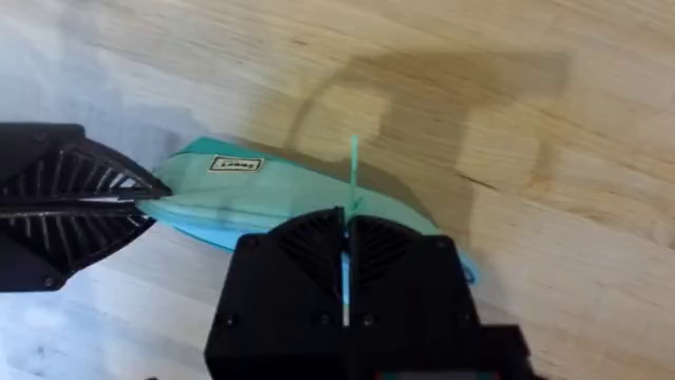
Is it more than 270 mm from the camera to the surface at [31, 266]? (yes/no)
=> no
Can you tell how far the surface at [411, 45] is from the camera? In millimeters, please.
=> roughly 287 mm
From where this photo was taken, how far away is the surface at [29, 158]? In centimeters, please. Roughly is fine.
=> roughly 19 cm
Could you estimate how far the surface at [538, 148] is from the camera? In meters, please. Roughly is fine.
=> roughly 0.29 m
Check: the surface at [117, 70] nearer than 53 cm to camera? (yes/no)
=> yes
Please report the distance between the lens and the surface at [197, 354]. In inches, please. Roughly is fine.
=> roughly 14 in
